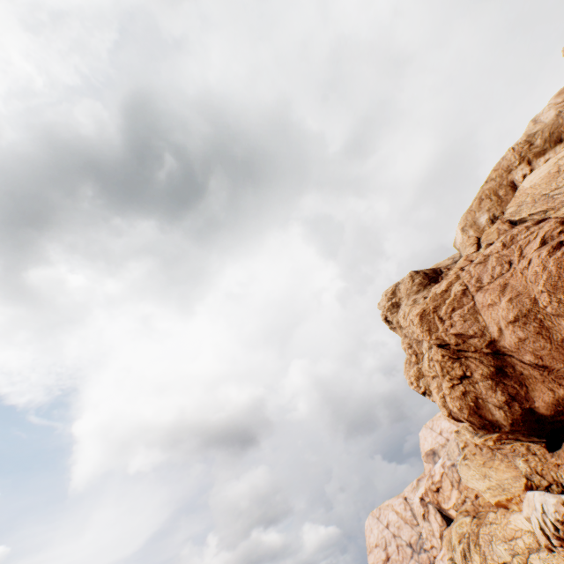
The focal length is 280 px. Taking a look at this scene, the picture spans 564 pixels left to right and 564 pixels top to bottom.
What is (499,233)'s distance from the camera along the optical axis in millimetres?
28297

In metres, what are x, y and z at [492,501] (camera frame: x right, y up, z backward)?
(45.14, -47.22, -60.56)

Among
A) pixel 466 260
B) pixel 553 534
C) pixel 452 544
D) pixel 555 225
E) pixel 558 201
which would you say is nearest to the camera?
pixel 555 225

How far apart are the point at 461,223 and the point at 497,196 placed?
14.5 ft

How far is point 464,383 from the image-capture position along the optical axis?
22.8m

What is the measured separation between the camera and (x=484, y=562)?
186 ft

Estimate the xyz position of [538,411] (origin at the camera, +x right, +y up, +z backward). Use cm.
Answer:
(1776, -896, -1956)

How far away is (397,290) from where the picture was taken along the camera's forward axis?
38938 mm

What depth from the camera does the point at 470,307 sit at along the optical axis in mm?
22188

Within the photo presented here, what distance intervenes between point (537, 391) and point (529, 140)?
83.4 feet

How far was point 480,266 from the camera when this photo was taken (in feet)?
75.0

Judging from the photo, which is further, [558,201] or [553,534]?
[553,534]

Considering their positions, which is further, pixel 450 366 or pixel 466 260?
pixel 466 260

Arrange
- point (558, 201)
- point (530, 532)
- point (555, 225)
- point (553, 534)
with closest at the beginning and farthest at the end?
point (555, 225), point (558, 201), point (553, 534), point (530, 532)

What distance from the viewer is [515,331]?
1920 cm

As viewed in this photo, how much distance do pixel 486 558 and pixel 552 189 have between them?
245 ft

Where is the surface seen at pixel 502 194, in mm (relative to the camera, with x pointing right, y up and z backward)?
(23142, 9192, -29562)

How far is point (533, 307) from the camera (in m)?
18.2

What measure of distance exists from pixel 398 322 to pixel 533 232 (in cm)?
1964

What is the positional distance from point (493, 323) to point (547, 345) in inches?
126

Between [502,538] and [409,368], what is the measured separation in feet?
190

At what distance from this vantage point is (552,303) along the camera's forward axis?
1742 centimetres
